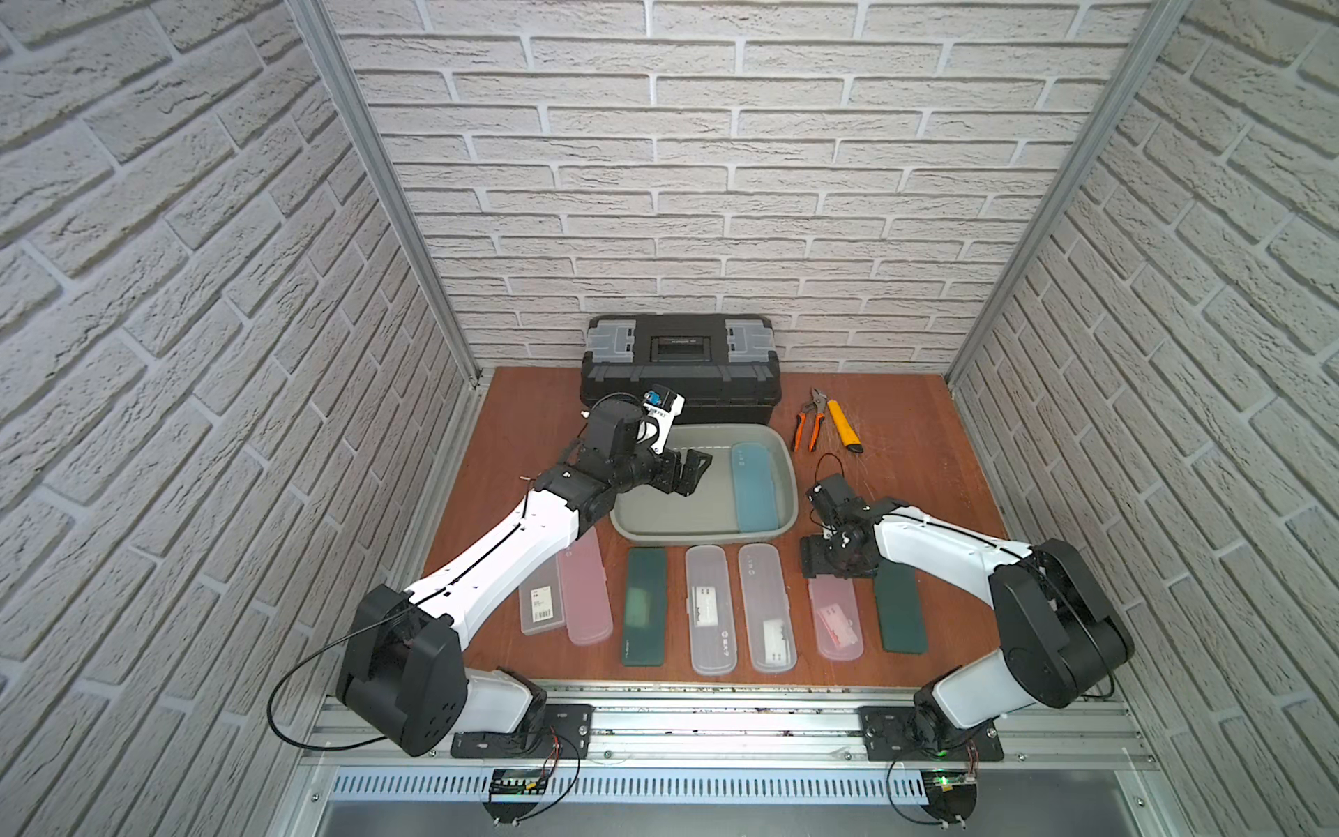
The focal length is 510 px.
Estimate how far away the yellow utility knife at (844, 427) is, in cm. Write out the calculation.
Real size ≈ 14.0 cm
Opposite edges: (828, 401), (859, 453)
Size in the image = √((859 − 828)² + (453 − 401)²) = 61 px
Depth = focal length × real size ÷ size in the image = 510 × 14.0 ÷ 61 = 117.0 cm
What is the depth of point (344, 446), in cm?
80.8
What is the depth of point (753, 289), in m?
1.091
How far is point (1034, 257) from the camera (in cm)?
98.4
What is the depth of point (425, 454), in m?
1.068
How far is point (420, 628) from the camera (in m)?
0.450
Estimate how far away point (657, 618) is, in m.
0.860
